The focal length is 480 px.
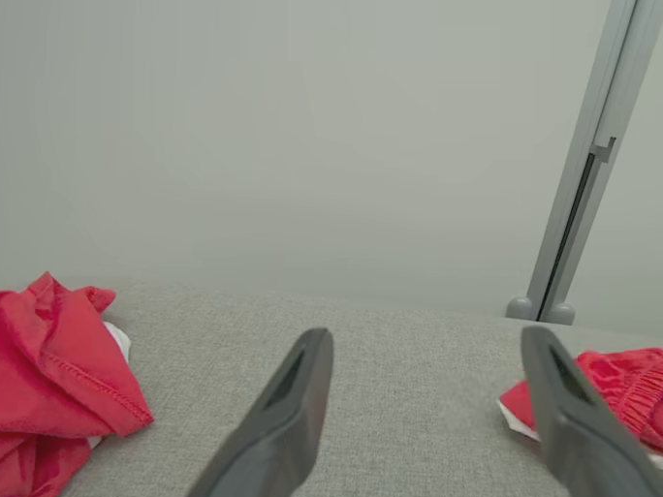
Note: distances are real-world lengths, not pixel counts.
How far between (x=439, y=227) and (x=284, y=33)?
1.038 feet

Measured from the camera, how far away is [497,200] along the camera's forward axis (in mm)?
665

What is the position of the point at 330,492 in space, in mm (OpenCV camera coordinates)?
(-2, 115, 218)

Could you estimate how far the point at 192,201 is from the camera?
73.7 centimetres

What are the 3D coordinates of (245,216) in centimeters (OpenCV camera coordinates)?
(-11.8, -4.3, 73.4)

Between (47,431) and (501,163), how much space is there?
1.937 feet

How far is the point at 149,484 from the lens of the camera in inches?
8.86

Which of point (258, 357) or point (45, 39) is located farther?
point (45, 39)

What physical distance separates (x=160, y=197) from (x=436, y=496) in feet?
2.06

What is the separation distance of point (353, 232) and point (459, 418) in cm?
47.1

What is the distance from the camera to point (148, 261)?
78.5 centimetres

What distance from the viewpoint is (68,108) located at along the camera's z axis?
2.335 feet

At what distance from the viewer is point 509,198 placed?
0.66 meters

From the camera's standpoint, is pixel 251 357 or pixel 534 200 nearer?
pixel 251 357

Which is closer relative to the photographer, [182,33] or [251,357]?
[251,357]

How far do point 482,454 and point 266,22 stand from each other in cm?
57.4

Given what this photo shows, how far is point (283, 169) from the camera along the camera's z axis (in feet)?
2.30

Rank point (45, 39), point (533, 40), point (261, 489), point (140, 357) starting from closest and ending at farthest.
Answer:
point (261, 489) → point (140, 357) → point (533, 40) → point (45, 39)

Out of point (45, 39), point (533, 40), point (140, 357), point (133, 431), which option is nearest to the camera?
point (133, 431)

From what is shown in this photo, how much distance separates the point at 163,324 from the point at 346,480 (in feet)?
0.63

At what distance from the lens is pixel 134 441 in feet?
0.82

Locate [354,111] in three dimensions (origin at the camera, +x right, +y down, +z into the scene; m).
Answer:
(0.033, -0.178, 0.656)

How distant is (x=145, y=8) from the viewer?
25.63 inches
